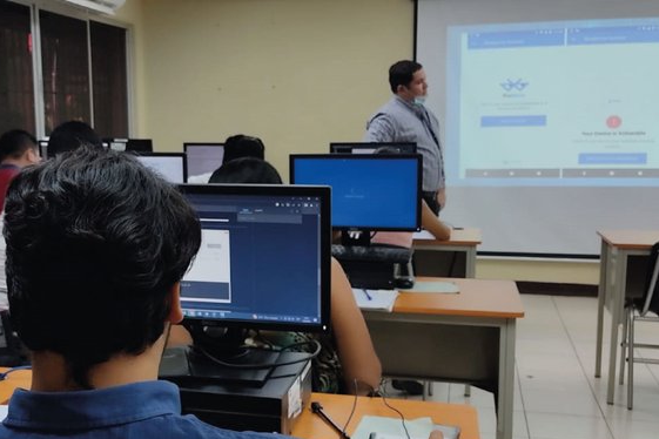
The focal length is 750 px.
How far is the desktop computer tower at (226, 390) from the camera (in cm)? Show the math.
Edges: (158, 375), (311, 384)
True size ≈ 31.7 cm
Size in the image = √((311 − 158)² + (384 − 375)²) = 153 px
Distance from the camera = focal length × true size ÷ size in the image = 750 × 31.7 ÷ 153 = 155.4 cm
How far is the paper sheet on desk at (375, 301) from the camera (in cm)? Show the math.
Edges: (353, 294), (398, 295)
True size ≈ 16.4 cm
Size in the image = √((398 − 353)² + (295 − 294)²) = 45 px
Distance from the camera = focal length × true size ÷ size in the image = 750 × 16.4 ÷ 45 = 273.3 cm
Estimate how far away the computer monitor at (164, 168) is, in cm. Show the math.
Edges: (135, 157), (185, 157)
True size ≈ 29.6 cm
Size in the image = 185 − 135 = 50 px
Distance from the camera = focal length × true size ÷ size in the image = 750 × 29.6 ÷ 50 = 444.0 cm
